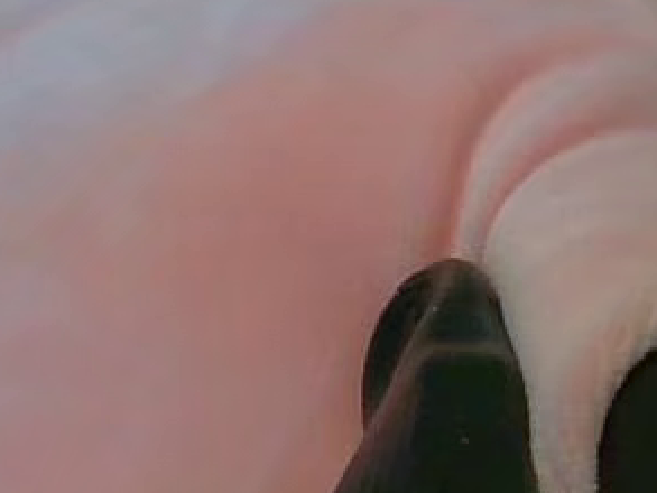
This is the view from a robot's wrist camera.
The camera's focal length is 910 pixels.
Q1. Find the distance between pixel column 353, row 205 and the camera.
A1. That's 4.8 inches.

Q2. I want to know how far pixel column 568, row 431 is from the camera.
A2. The camera is 2.5 inches from pixel column 568, row 431.

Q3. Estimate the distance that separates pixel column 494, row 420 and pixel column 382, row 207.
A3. Somewhere around 2.4 inches.

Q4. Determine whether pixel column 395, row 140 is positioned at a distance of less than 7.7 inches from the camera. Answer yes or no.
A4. yes

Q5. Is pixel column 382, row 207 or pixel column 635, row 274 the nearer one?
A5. Should be pixel column 635, row 274.

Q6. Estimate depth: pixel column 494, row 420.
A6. Roughly 2.5 inches.

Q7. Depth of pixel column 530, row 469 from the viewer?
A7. The camera is 2.3 inches from pixel column 530, row 469.

